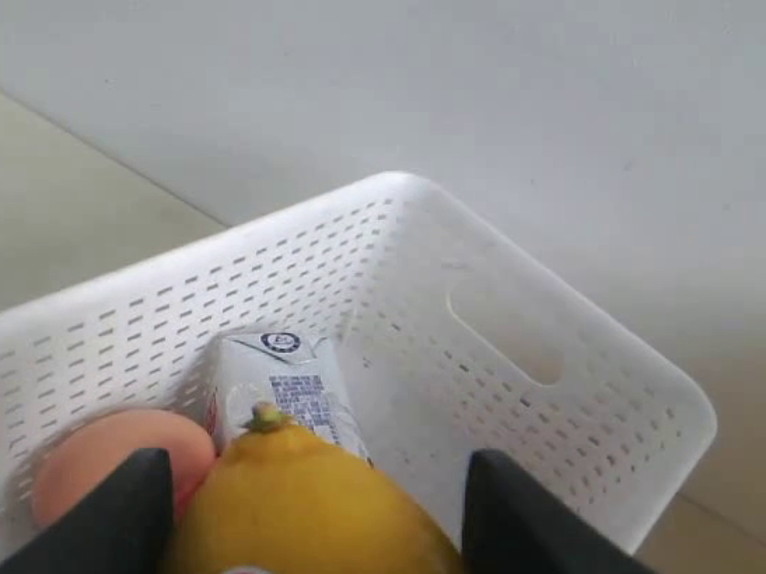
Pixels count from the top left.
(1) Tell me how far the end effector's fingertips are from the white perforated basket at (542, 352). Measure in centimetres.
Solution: 16 centimetres
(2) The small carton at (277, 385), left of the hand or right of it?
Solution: left
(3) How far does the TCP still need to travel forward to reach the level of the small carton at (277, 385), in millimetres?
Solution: 109 millimetres
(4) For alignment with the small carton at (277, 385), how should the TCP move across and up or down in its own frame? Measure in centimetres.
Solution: left: 1 centimetre; down: 3 centimetres
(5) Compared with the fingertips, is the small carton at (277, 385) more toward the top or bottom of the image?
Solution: top
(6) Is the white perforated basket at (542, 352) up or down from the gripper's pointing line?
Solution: down
